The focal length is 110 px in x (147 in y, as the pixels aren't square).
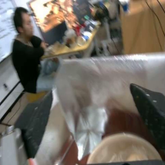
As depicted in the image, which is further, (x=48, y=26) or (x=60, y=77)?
(x=48, y=26)

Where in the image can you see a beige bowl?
(122, 148)

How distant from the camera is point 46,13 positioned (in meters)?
1.152

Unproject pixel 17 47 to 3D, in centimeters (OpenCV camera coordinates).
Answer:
(-82.4, -33.3, 140.2)

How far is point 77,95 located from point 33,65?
129.8 centimetres

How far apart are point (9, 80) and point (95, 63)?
2577 mm

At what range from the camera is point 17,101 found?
250.8cm

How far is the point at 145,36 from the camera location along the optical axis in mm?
1176

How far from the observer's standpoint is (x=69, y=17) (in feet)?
4.090

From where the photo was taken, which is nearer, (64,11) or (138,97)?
(138,97)

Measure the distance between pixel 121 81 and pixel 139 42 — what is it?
1.086 metres

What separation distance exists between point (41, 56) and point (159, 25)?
1346 mm

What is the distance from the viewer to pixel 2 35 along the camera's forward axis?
2.060m

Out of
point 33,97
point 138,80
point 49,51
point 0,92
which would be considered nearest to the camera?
point 138,80

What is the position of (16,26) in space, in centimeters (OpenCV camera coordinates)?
(-81.0, -51.3, 135.2)

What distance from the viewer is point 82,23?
52.13 inches

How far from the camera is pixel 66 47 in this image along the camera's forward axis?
4.320 feet

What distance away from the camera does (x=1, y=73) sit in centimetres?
222.0
